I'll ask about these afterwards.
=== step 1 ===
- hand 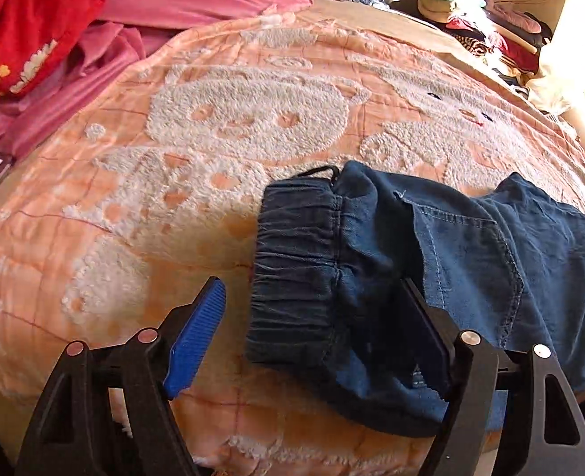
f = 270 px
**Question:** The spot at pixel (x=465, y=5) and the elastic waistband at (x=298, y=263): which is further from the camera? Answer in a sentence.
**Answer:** Of the spot at pixel (x=465, y=5) and the elastic waistband at (x=298, y=263), the one with the larger depth is the spot at pixel (x=465, y=5).

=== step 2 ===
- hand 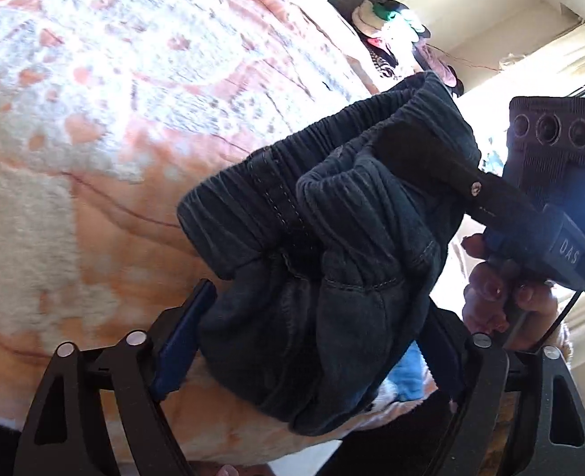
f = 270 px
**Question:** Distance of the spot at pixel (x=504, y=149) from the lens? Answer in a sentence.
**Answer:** In this image, the depth of the spot at pixel (x=504, y=149) is roughly 1760 millimeters.

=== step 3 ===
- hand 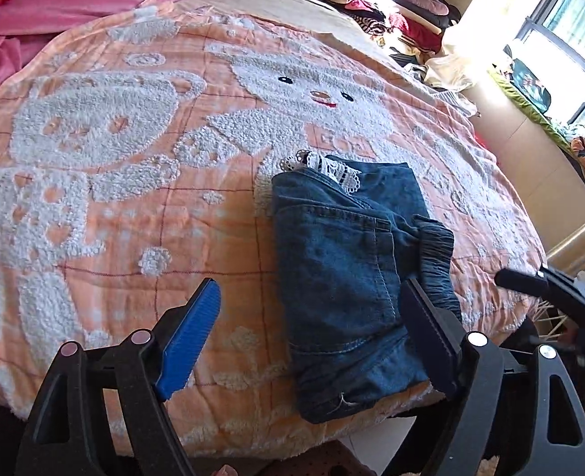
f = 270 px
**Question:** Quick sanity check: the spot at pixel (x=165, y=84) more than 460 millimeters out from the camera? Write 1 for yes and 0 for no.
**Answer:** 0

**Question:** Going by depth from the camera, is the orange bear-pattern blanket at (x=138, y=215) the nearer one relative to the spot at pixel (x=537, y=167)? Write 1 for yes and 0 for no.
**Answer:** 1

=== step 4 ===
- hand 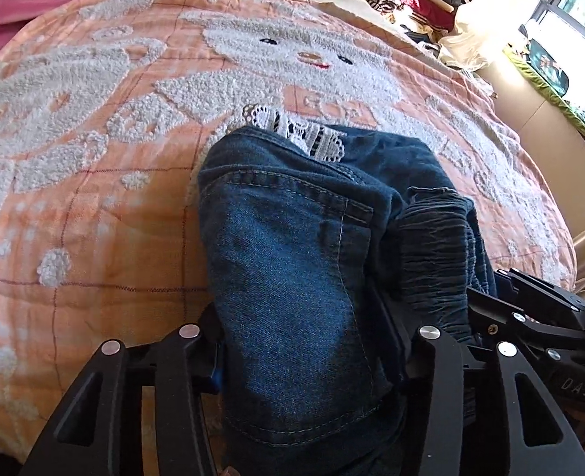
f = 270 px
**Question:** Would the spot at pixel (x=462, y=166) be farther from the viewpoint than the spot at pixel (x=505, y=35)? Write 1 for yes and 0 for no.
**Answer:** 0

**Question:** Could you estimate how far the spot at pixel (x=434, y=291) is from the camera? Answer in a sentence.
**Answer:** The distance between the camera and the spot at pixel (x=434, y=291) comes out to 104 millimeters.

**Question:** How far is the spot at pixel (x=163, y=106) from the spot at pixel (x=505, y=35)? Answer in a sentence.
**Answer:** In the real scene, the spot at pixel (x=163, y=106) and the spot at pixel (x=505, y=35) are separated by 2073 millimeters, point to point.

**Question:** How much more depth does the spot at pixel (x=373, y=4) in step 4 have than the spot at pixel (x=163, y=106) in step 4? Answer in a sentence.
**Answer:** How much farther the spot at pixel (x=373, y=4) in step 4 is than the spot at pixel (x=163, y=106) in step 4 from the camera: 920 millimeters.

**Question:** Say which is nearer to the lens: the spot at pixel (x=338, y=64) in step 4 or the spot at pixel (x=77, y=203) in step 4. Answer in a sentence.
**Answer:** Comparing the spot at pixel (x=338, y=64) in step 4 and the spot at pixel (x=77, y=203) in step 4, the smaller distance from the camera belongs to the spot at pixel (x=77, y=203) in step 4.

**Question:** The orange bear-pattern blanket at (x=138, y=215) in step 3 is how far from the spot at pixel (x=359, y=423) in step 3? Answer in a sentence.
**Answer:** A string stretched from the spot at pixel (x=359, y=423) in step 3 to the orange bear-pattern blanket at (x=138, y=215) in step 3 would measure 262 millimeters.

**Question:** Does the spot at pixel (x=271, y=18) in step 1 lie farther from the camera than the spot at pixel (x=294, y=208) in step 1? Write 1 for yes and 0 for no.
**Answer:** 1

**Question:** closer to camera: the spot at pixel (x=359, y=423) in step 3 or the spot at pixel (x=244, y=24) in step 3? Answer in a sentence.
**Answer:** Between the spot at pixel (x=359, y=423) in step 3 and the spot at pixel (x=244, y=24) in step 3, the one closer to the camera is the spot at pixel (x=359, y=423) in step 3.

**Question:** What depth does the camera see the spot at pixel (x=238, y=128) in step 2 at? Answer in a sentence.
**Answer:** Seen from the camera, the spot at pixel (x=238, y=128) in step 2 lies at a depth of 199 millimeters.

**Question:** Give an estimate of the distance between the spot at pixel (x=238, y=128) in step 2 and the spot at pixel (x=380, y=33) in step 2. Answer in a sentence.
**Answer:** The segment joining the spot at pixel (x=238, y=128) in step 2 and the spot at pixel (x=380, y=33) in step 2 has a length of 1770 millimeters.

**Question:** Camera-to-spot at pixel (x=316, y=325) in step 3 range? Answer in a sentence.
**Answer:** The depth at the spot at pixel (x=316, y=325) in step 3 is 161 millimeters.

